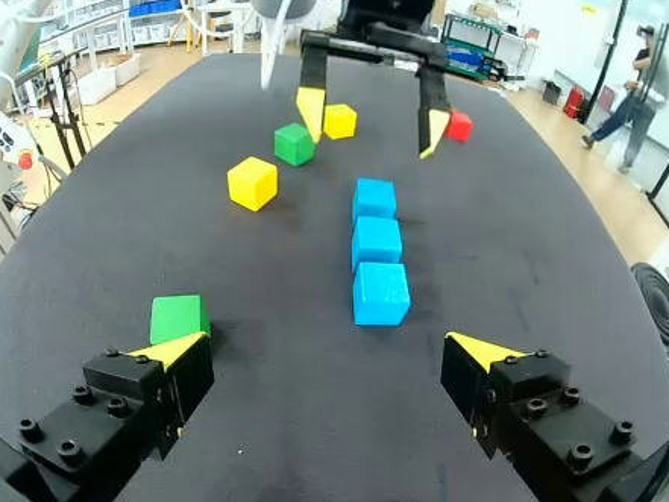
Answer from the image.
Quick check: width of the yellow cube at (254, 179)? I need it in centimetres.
~4.1 centimeters
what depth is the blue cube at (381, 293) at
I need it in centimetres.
~18.6 centimeters
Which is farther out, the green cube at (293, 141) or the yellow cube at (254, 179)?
The green cube
